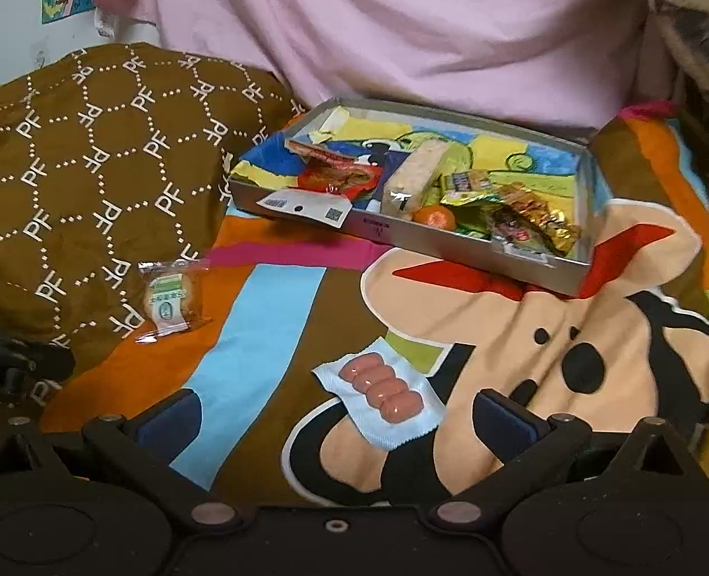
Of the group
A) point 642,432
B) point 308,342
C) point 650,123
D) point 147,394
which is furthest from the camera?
point 650,123

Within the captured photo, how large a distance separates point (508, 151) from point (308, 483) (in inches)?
17.27

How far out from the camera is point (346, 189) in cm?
38.8

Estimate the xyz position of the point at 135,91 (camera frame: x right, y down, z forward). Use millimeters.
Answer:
(-264, -241, 421)

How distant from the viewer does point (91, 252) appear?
0.355 metres

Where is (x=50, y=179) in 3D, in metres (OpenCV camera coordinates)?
(-0.321, -0.117, 0.350)

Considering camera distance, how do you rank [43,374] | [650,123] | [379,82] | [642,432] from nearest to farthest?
[642,432] → [43,374] → [650,123] → [379,82]

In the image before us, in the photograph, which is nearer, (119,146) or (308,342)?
(308,342)

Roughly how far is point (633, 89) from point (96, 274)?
2.366ft

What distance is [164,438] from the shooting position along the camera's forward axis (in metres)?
0.099

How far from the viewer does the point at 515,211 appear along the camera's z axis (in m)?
0.358

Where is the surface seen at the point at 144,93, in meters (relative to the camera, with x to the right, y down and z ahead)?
(-0.253, -0.238, 0.425)

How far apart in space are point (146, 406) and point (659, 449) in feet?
0.957

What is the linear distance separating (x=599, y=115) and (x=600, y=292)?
12.41 inches

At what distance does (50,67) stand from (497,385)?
2.103 feet

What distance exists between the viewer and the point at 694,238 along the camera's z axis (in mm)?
286

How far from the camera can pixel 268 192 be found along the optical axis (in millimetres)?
382

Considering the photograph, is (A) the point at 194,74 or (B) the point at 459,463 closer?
(B) the point at 459,463

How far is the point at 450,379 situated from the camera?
0.993 ft

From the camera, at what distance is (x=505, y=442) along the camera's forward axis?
0.104 m

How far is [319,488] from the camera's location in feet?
0.726

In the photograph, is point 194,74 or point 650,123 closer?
point 650,123

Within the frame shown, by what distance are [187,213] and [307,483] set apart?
11.90 inches
